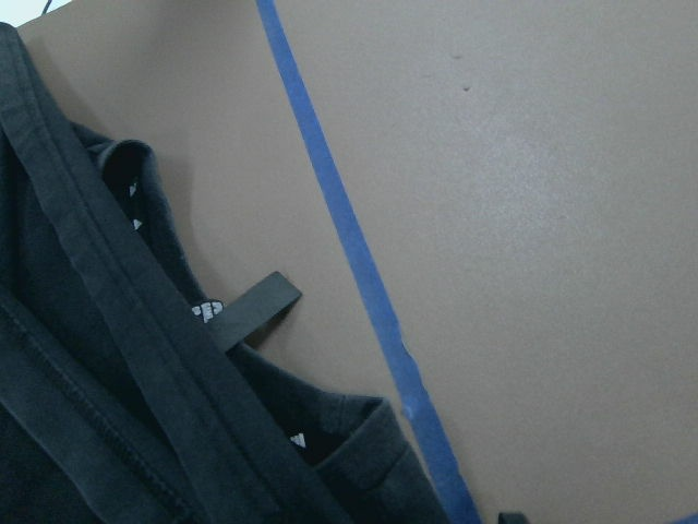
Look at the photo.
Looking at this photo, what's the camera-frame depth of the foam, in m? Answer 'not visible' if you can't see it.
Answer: not visible
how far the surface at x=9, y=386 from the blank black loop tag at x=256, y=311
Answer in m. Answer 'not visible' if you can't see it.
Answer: The distance is about 0.101 metres.
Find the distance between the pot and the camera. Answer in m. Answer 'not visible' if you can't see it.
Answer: not visible
